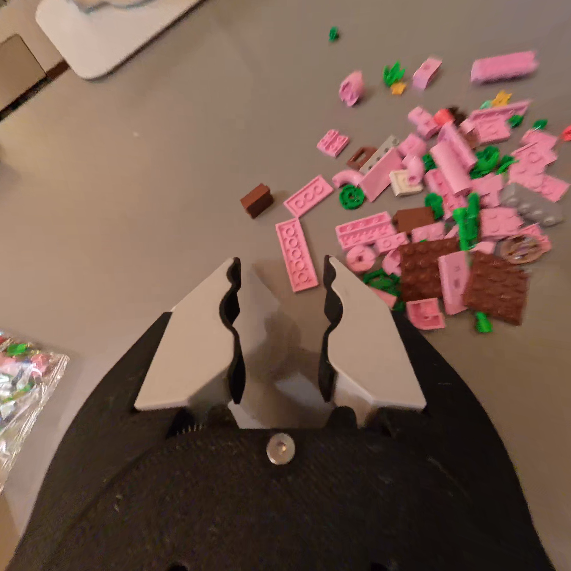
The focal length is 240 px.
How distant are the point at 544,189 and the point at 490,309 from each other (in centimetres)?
8.2

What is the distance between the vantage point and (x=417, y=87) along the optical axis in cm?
17.2

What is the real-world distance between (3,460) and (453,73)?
1.312 ft

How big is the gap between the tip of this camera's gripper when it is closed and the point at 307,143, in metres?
0.10

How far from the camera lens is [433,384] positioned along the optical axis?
6.7 centimetres

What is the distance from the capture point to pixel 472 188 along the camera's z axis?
141mm

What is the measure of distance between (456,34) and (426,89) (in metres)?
0.05

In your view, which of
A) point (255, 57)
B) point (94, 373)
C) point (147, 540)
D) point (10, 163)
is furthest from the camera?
point (10, 163)

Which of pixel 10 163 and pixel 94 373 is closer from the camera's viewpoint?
pixel 94 373

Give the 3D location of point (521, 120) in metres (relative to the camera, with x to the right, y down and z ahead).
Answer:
(0.146, -0.102, 0.148)

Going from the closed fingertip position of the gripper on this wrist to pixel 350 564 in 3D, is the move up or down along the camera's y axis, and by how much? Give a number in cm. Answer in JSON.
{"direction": "down", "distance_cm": 5.8}

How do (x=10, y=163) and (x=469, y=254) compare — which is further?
(x=10, y=163)

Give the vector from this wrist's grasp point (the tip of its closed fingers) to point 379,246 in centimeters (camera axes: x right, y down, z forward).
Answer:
(5.5, -0.8, -1.1)

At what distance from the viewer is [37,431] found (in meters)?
0.16

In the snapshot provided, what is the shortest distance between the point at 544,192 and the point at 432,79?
10.8cm

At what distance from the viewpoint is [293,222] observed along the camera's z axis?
0.526 feet

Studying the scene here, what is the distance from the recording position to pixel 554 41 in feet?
0.53

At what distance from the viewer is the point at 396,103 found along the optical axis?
172mm

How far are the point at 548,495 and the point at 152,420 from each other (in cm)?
17.5

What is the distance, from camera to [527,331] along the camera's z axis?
0.13m

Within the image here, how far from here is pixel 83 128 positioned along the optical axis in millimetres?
220

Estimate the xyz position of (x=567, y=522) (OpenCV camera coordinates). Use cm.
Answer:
(12.7, 10.7, 10.8)

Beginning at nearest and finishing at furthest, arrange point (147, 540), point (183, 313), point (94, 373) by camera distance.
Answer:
point (147, 540) → point (183, 313) → point (94, 373)

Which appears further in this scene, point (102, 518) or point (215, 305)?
point (215, 305)

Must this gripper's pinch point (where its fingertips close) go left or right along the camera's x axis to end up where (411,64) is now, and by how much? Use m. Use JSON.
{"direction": "right", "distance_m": 0.093}

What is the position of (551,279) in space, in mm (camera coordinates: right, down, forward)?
(145, -3, 131)

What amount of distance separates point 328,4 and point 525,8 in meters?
0.14
